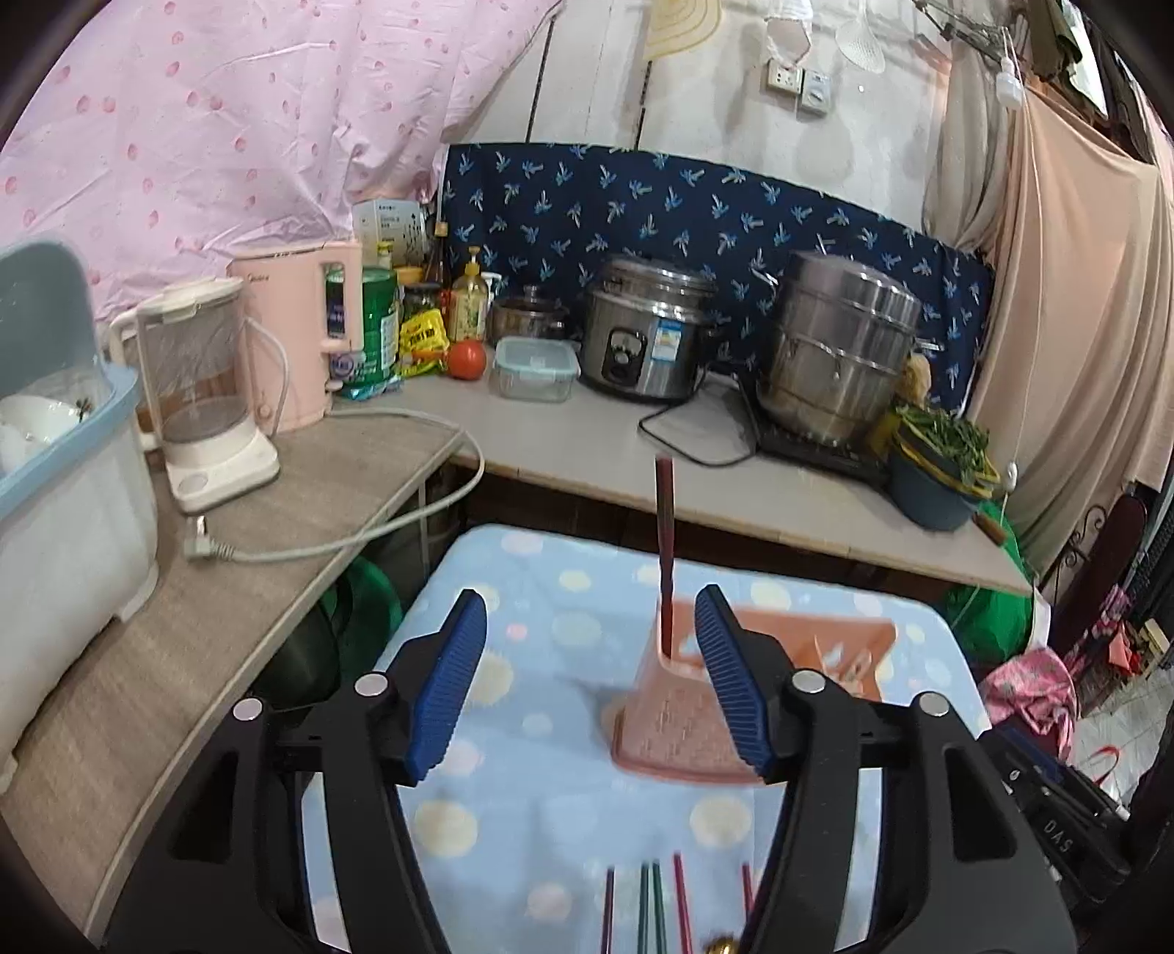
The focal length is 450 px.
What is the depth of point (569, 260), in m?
1.017
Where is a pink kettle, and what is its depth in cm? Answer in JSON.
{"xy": [294, 338], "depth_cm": 46.5}
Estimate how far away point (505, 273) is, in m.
1.074
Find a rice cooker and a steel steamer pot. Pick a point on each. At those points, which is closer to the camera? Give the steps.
Rice cooker: at (650, 331), depth ≈ 76.1 cm
Steel steamer pot: at (837, 353), depth ≈ 62.8 cm
Depths: 62.8 < 76.1
Answer: steel steamer pot
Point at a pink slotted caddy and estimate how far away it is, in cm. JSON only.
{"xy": [661, 716], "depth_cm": 25.5}
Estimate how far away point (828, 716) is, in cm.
6.1
